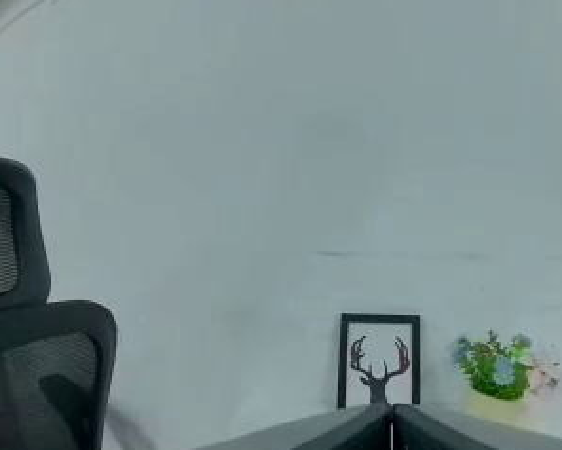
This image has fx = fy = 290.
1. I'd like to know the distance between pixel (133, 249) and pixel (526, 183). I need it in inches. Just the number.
34.7
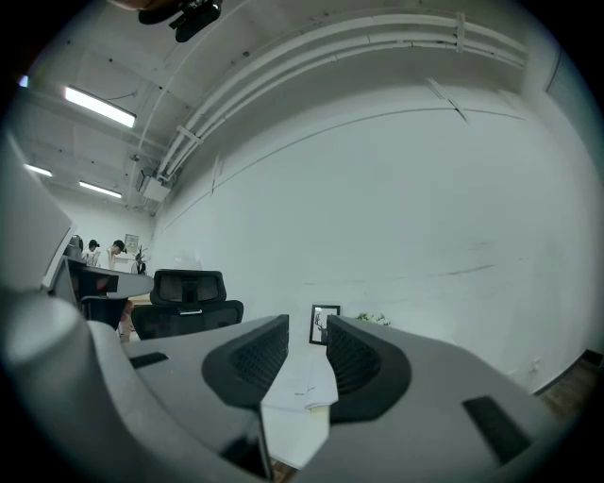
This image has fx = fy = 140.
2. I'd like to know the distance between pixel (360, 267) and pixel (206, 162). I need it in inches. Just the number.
107.7
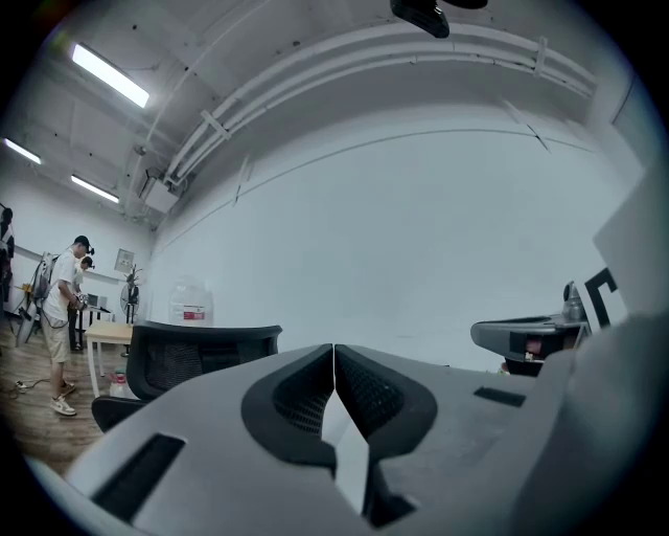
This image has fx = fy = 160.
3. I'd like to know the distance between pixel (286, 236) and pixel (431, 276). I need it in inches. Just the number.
30.7
